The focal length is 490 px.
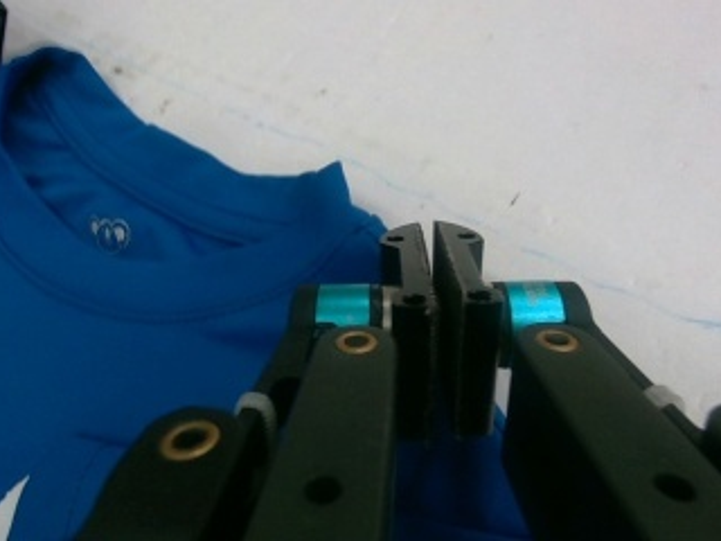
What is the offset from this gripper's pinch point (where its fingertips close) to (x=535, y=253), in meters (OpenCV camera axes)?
(0.033, -0.011, 0.015)

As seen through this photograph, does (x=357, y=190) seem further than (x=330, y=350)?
Yes

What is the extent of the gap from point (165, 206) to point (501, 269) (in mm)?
96

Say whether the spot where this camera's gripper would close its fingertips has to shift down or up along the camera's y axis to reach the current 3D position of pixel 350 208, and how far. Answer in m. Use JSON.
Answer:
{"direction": "up", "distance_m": 0.022}

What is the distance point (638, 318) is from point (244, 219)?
0.105 meters

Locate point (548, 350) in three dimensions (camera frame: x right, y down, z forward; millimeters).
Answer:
(27, 11, 69)

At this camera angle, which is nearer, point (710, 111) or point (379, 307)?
point (379, 307)

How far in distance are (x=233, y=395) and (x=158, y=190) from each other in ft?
0.228

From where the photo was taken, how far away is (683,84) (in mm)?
150

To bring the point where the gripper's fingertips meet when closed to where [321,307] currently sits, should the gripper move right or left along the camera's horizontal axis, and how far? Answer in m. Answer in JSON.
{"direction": "left", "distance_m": 0.020}

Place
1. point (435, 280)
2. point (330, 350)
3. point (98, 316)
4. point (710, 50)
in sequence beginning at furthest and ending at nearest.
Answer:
1. point (710, 50)
2. point (98, 316)
3. point (435, 280)
4. point (330, 350)

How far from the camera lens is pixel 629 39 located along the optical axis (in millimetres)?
163

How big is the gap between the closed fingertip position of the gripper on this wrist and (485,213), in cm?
3.9

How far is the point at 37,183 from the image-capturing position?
15.3 centimetres

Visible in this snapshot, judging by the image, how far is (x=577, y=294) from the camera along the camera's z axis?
84 millimetres

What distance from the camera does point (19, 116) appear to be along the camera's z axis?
16.5cm

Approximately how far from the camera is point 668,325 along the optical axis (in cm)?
11.3

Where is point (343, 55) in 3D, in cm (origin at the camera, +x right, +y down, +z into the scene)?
(-0.6, -7.8, 17.6)

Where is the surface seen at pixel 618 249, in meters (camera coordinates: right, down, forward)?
(0.067, -0.006, 0.125)

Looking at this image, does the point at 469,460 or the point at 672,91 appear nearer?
the point at 469,460

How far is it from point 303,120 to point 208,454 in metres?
0.127

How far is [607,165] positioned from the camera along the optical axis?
138 millimetres

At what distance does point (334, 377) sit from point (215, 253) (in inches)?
3.07

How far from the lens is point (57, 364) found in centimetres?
12.5

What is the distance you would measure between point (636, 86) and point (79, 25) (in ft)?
0.708

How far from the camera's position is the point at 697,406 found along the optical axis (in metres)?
0.104

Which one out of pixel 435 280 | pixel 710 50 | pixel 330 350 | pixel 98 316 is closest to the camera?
pixel 330 350
